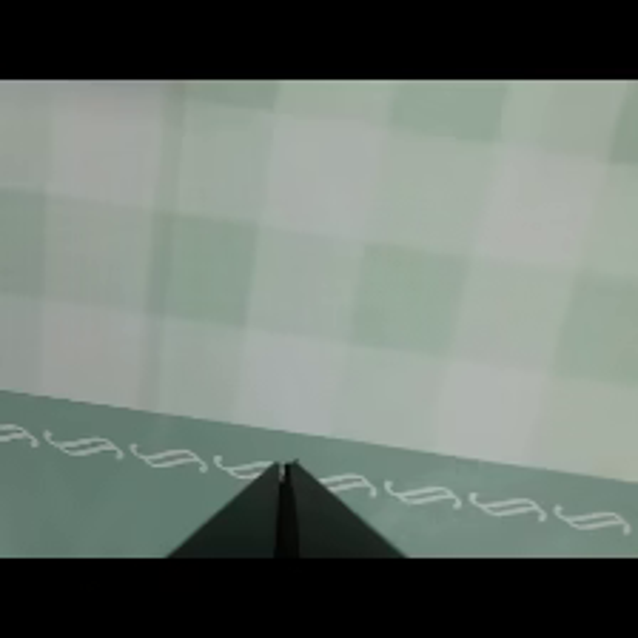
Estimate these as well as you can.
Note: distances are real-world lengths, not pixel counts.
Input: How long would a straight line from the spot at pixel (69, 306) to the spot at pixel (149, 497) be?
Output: Approx. 89 millimetres
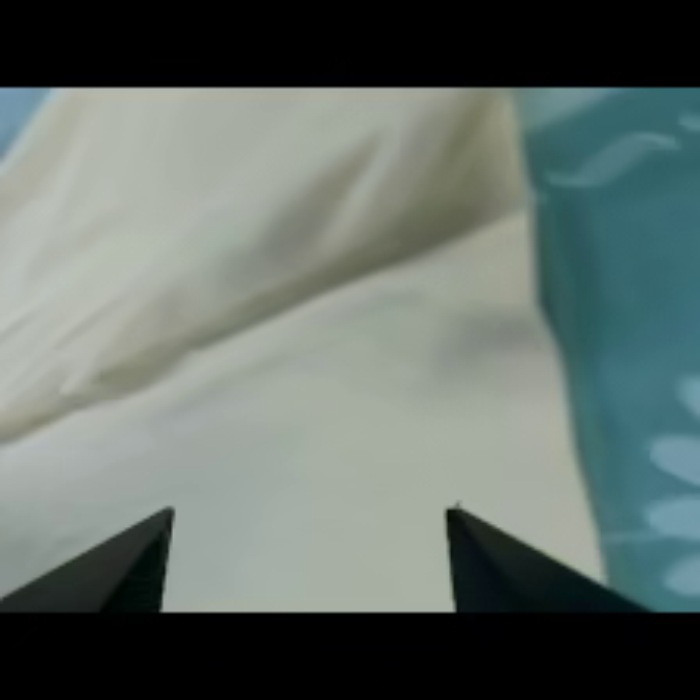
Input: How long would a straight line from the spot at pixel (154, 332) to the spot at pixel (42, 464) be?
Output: Approx. 163 millimetres
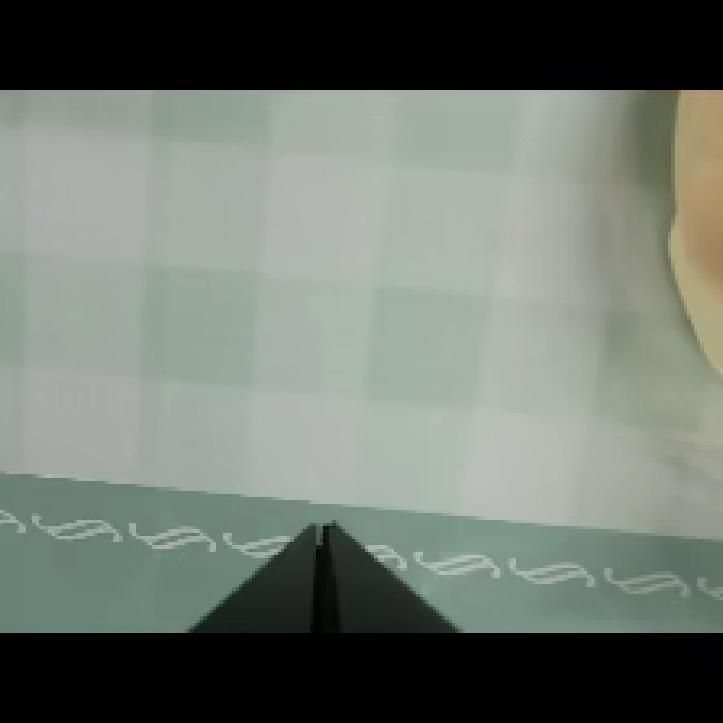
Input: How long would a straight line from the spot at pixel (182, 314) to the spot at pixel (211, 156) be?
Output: Approx. 55 millimetres
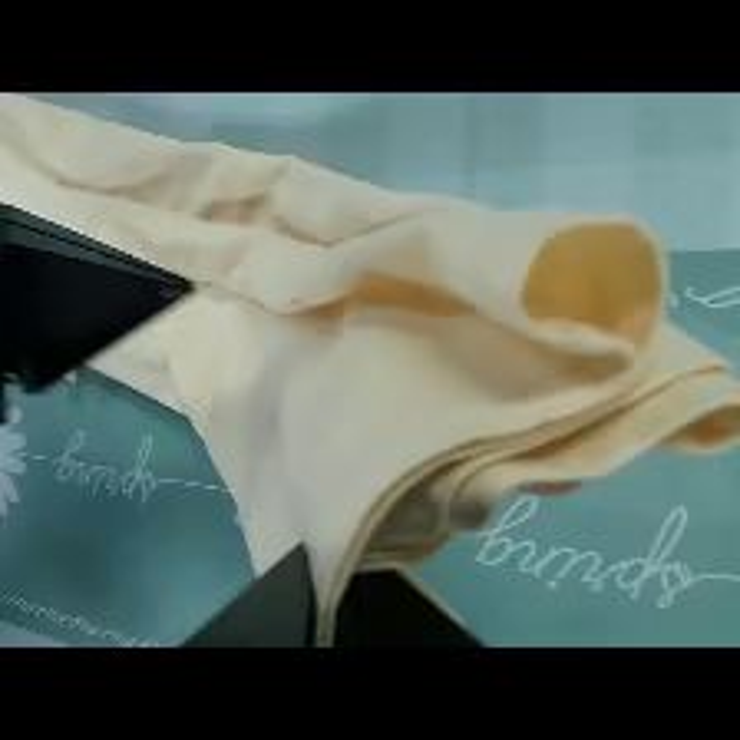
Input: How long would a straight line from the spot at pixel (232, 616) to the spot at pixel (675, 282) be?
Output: Approx. 254 millimetres
